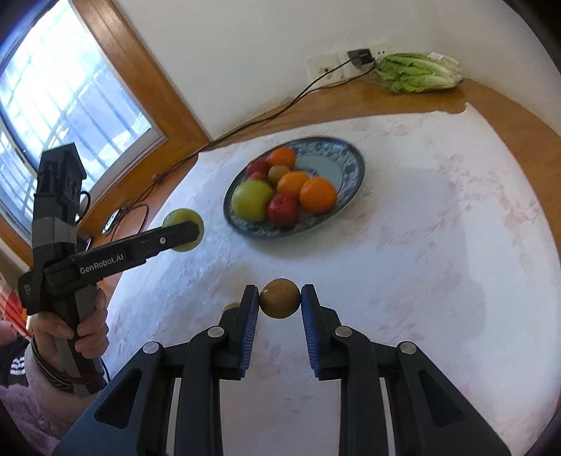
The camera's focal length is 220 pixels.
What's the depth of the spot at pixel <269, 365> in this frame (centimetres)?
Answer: 14.6
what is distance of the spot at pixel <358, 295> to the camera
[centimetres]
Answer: 15.3
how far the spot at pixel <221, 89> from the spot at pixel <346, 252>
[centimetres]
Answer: 52.9
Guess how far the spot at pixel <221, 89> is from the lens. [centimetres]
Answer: 45.1
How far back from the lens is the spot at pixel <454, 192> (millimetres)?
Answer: 157
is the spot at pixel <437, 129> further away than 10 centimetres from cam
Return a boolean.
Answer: True
